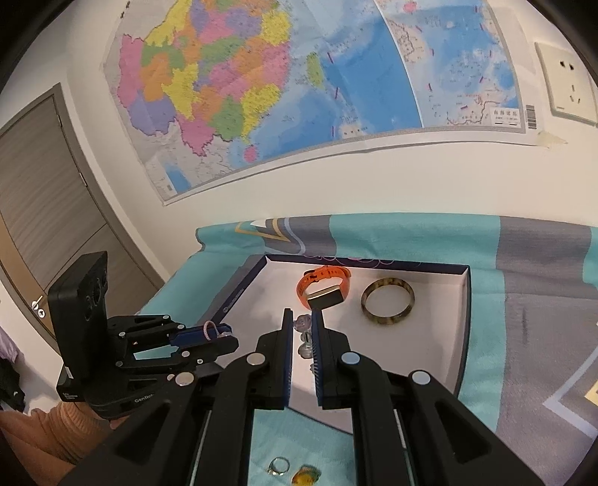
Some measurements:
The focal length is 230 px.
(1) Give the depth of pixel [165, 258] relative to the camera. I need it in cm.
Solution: Roughly 113.5 cm
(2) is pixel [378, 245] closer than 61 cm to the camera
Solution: Yes
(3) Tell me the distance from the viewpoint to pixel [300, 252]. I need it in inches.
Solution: Roughly 16.8 in
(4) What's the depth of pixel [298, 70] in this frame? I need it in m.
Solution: Roughly 0.221 m
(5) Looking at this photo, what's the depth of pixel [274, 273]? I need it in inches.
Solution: Roughly 14.4 in
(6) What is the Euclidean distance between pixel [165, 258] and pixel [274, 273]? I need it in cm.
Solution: Roughly 105.5 cm
